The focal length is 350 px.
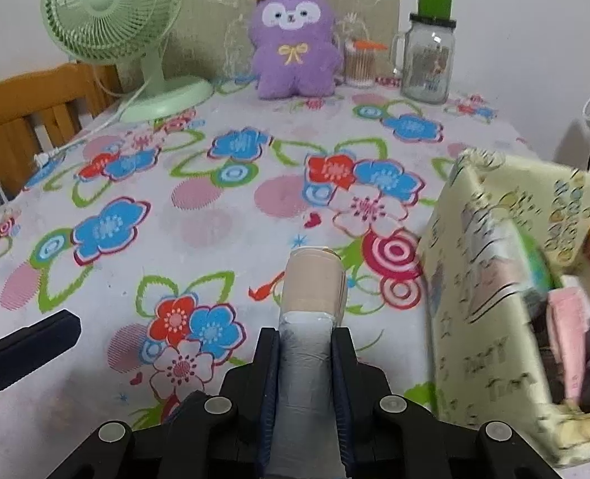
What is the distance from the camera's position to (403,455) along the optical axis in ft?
0.196

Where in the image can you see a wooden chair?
[4, 132]

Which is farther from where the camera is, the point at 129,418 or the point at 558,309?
the point at 129,418

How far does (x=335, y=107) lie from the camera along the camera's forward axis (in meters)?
0.473

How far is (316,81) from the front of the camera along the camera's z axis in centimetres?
48.6

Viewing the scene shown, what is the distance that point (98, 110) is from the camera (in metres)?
0.618

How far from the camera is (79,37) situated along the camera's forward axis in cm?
35.2

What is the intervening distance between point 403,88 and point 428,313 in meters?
0.417

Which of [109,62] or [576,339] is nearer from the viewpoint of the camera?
[576,339]

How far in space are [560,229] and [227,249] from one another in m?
0.250

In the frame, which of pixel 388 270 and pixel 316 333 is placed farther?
pixel 388 270

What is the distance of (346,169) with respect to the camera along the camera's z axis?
0.348 metres

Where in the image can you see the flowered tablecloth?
(206, 205)

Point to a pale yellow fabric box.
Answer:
(491, 227)

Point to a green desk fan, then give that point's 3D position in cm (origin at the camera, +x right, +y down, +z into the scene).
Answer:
(122, 9), at (-22.8, -30.3, 33.6)

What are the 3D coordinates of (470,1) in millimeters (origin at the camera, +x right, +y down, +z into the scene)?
(323, -450, 469)

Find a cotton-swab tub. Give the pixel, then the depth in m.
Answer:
[362, 62], 0.513 m

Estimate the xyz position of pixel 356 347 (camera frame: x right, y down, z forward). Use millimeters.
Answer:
(38, 66, 202)

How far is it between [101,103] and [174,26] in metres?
0.223

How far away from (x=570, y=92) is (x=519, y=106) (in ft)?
0.493

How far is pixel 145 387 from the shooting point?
18.5 centimetres

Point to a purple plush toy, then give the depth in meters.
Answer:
[295, 43], 0.462 meters

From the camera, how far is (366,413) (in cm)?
7.4
